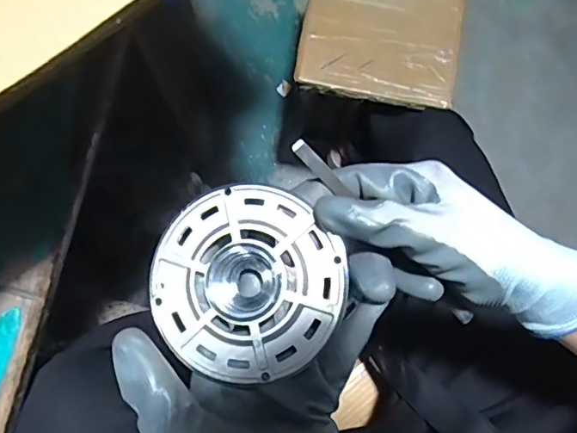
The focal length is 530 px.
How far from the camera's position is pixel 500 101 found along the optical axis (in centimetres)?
127.6

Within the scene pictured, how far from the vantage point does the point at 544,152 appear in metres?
1.26

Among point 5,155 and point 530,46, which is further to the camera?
point 530,46

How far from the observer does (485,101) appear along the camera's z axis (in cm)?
129.0

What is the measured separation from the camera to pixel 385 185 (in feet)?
0.96

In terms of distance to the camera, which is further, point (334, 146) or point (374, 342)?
point (334, 146)

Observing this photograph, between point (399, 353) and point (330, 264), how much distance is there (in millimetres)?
240

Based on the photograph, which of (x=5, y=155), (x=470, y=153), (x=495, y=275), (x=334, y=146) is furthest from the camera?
(x=334, y=146)

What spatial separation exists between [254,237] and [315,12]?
0.58 meters

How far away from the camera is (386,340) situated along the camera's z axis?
1.647 ft

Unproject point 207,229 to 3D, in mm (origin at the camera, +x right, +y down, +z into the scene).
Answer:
(-47, 7, 305)

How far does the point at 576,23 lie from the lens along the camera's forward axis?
1.40 meters

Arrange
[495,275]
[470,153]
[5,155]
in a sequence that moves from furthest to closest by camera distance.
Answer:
1. [470,153]
2. [5,155]
3. [495,275]

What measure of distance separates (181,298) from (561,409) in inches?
12.51

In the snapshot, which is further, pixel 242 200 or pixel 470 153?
pixel 470 153

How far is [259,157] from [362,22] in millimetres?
464

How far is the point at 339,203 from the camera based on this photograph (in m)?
0.28

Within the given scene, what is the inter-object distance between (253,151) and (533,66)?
0.70m

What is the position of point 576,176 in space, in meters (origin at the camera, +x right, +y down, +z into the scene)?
(0.681, -0.095, 1.247)

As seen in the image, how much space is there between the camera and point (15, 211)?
0.42 metres

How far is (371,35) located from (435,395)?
537mm

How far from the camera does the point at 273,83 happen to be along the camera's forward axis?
4.028 ft

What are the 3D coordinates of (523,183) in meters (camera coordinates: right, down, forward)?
(0.577, -0.080, 1.296)
